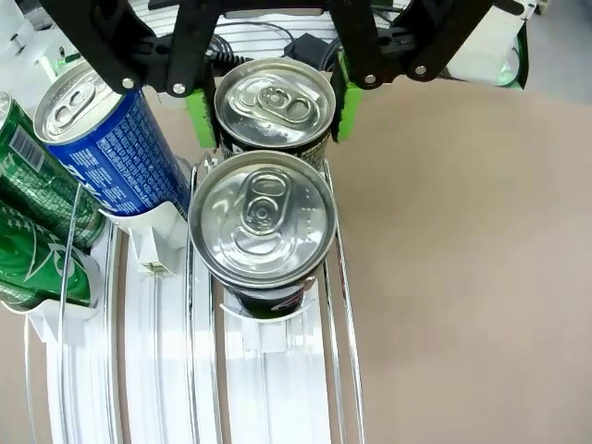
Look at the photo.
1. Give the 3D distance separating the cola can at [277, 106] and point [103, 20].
0.075 m
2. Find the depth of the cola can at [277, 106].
0.129 m
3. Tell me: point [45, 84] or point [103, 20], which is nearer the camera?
point [103, 20]
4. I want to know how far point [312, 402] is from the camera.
0.191 m
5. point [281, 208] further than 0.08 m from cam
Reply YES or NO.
YES
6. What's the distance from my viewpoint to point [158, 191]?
0.168 m
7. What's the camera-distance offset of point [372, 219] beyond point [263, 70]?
0.117 m
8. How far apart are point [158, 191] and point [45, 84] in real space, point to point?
0.511 m
